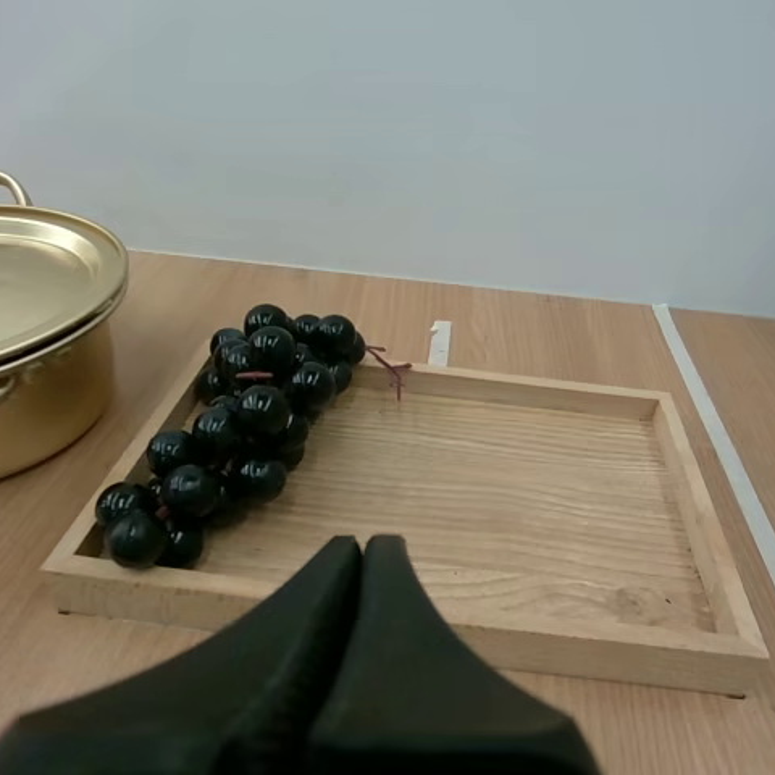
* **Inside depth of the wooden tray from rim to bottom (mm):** 16
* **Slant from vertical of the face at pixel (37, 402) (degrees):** 15
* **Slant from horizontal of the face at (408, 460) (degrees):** 1
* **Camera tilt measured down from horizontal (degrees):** 36
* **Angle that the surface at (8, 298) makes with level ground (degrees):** 11
